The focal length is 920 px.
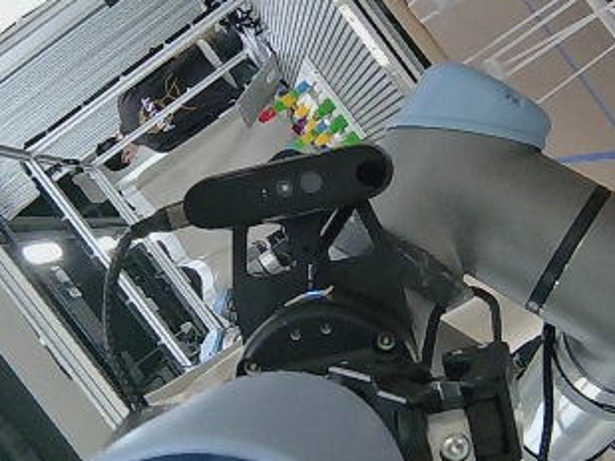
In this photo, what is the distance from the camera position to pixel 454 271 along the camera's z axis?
19.29 inches

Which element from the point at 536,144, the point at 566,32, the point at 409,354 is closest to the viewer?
the point at 409,354

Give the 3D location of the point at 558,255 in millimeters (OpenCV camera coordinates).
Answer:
(126, 12, 463)

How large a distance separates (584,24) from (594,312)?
1.693 ft

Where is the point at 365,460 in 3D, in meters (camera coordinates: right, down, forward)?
(0.012, 0.046, 0.185)

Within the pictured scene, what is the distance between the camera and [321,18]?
224.6 centimetres

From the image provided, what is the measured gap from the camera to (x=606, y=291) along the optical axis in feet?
1.496

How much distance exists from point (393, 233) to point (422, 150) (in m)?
0.047

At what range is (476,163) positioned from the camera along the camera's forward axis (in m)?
0.475

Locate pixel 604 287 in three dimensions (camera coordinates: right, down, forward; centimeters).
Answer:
(14.7, 2.8, 45.6)

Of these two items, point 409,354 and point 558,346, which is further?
point 558,346

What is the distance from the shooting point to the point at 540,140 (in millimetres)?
492

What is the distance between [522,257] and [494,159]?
0.172ft

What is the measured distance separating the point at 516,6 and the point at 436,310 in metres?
0.639

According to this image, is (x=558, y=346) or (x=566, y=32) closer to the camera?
(x=558, y=346)

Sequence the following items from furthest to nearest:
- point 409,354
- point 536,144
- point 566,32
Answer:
point 566,32 → point 536,144 → point 409,354

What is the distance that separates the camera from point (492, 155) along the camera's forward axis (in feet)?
1.564

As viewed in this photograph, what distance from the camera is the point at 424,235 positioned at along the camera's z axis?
48.2cm

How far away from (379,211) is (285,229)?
0.324 ft

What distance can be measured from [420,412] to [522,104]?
9.45 inches

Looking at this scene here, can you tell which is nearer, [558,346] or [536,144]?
[536,144]

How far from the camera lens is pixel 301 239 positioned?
396 mm

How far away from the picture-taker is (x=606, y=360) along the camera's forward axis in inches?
19.38
